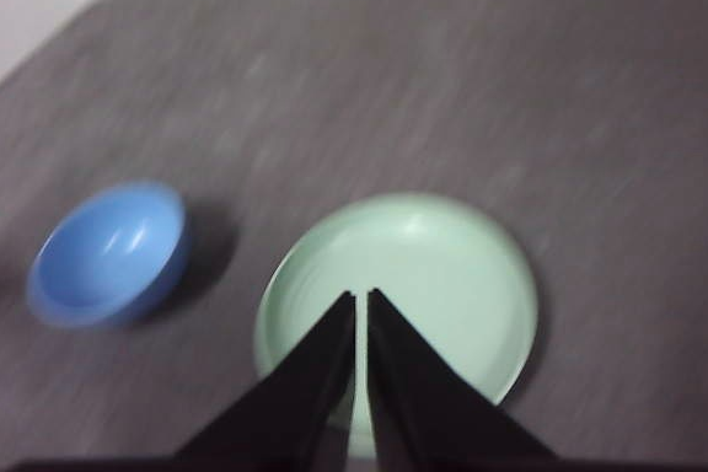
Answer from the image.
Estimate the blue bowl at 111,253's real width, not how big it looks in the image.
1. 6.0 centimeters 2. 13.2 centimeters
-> 2. 13.2 centimeters
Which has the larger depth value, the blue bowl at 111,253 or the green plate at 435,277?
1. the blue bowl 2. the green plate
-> 1. the blue bowl
